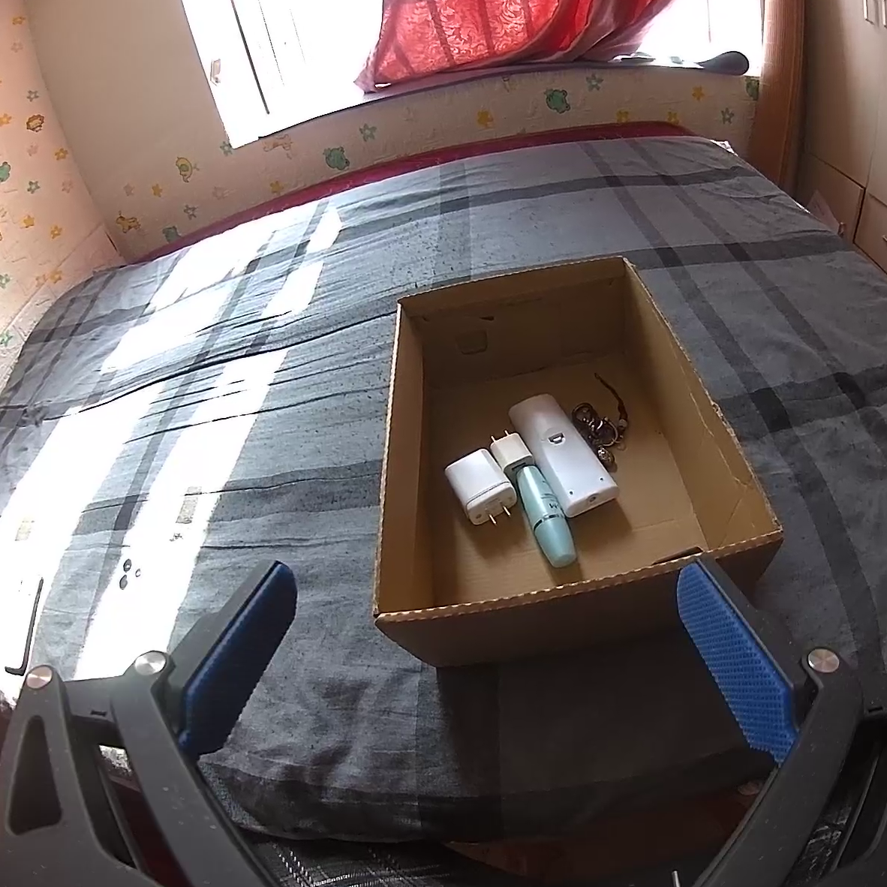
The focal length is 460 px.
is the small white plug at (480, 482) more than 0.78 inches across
Yes.

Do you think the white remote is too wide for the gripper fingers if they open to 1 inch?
Yes.

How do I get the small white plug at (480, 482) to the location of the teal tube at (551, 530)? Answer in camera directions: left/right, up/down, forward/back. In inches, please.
2.0 inches to the right, 1.2 inches down and 1.3 inches back.

